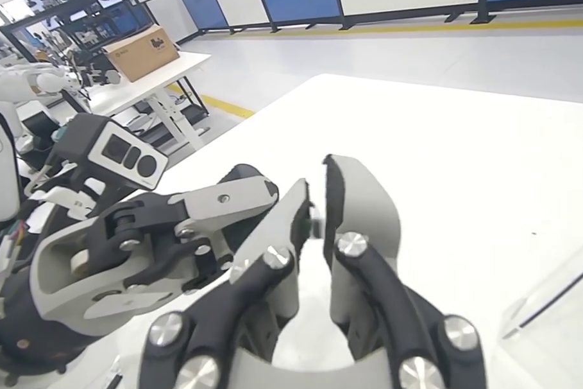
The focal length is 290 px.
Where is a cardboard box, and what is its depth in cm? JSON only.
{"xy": [137, 56], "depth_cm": 144.2}
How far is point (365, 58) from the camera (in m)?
2.199
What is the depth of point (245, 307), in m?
0.073
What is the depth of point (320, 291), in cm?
28.8
